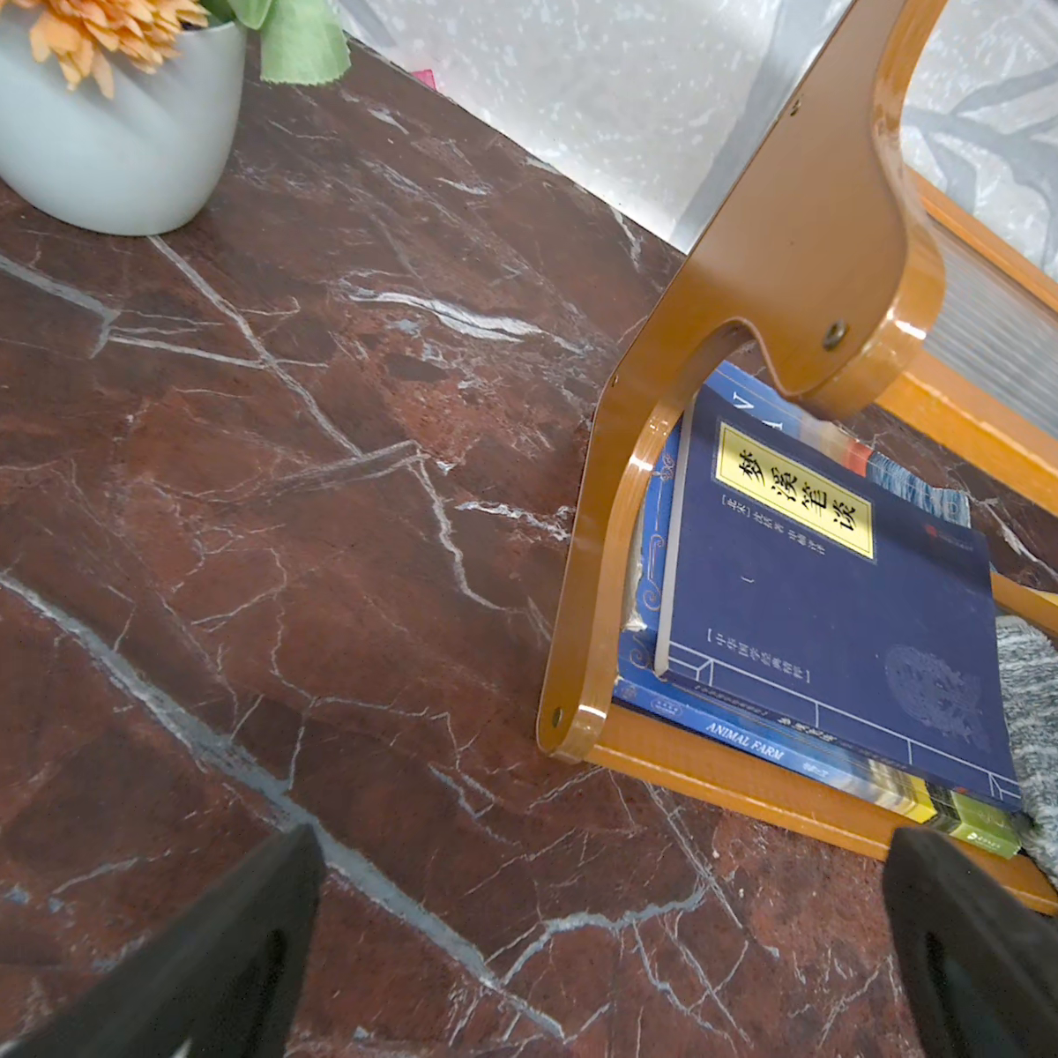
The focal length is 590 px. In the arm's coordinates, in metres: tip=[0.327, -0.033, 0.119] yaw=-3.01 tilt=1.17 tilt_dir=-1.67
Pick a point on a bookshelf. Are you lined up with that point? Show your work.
Bookshelf: at (896, 310)
Spot straight below the gripper: (427, 923)
Error right in the image: about 0.034 m
Error up in the image: about 0.084 m
Image right, in the arm's axes = (cos(yaw), sin(yaw)) = (cos(-3.01), sin(-3.01)) = (-0.991, -0.131)
Image up, in the arm's axes = (-sin(yaw), cos(yaw)) = (0.131, -0.991)
Move = error right * image right + error up * image up = 0.034 * (-0.991, -0.131) + 0.084 * (0.131, -0.991) = (-0.023, -0.088) m
Goal = tip + move = (0.327, -0.033) + (-0.023, -0.088) = (0.304, -0.121) m
Length of the move = sqrt((-0.023)^2 + (-0.088)^2) = 0.091 m
Lined up (within 0.02 m)? 0.091 >= 0.02, so no
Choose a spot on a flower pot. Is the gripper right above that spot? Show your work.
Flower pot: at (120, 163)
Spot straight below the gripper: (427, 923)
Error right in the image: about -0.153 m
Error up in the image: about 0.200 m
Image right, in the arm's axes = (cos(yaw), sin(yaw)) = (cos(-3.01), sin(-3.01)) = (-0.991, -0.131)
Image up, in the arm's axes = (-sin(yaw), cos(yaw)) = (0.131, -0.991)
Move = error right * image right + error up * image up = -0.153 * (-0.991, -0.131) + 0.200 * (0.131, -0.991) = (0.178, -0.178) m
Goal = tip + move = (0.327, -0.033) + (0.178, -0.178) = (0.505, -0.211) m
Length of the move = sqrt(0.178^2 + (-0.178)^2) = 0.252 m
Lined up (within 0.02 m)? 0.252 >= 0.02, so no
